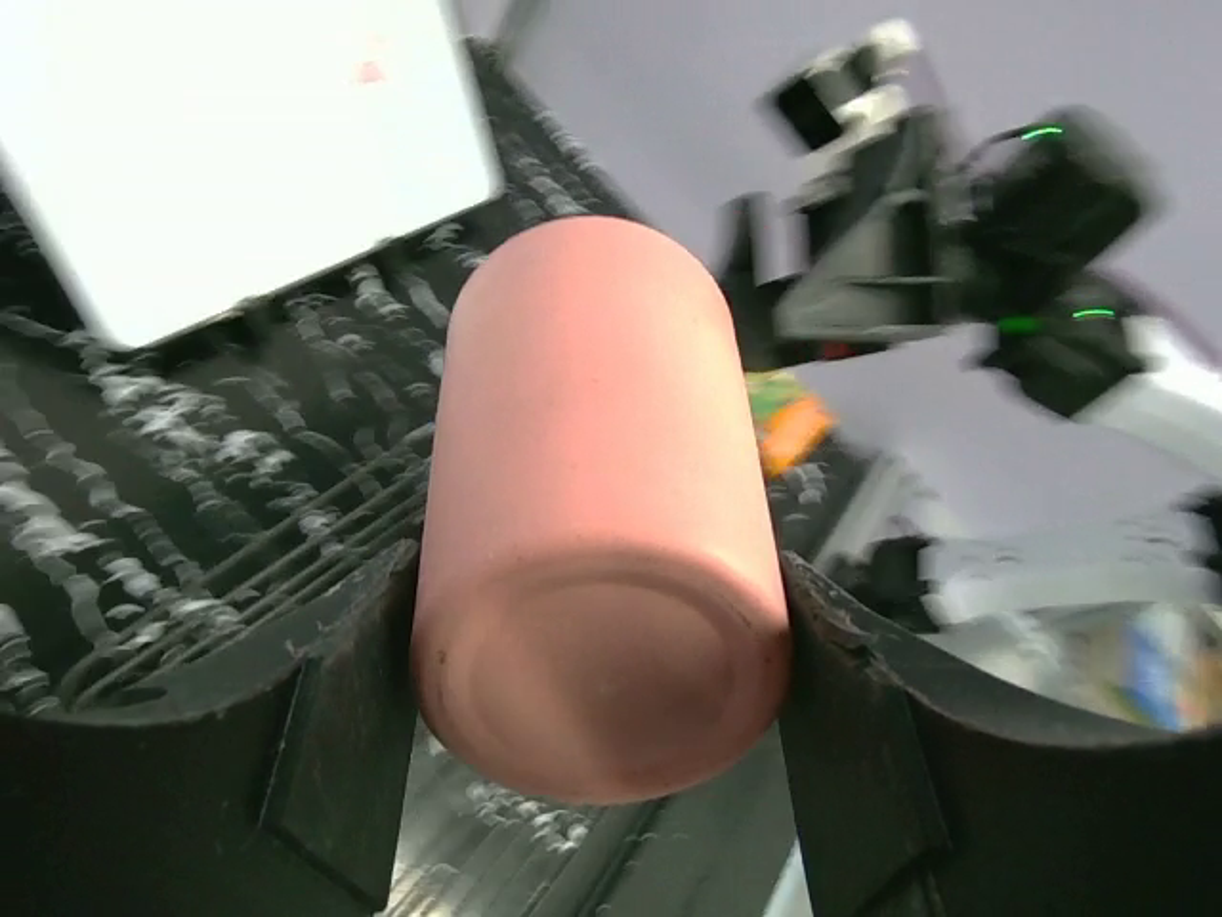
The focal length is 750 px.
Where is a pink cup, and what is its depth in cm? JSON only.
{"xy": [600, 639], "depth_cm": 10.8}
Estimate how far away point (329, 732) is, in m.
0.088
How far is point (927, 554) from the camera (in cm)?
65.6
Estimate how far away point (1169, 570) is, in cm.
53.4
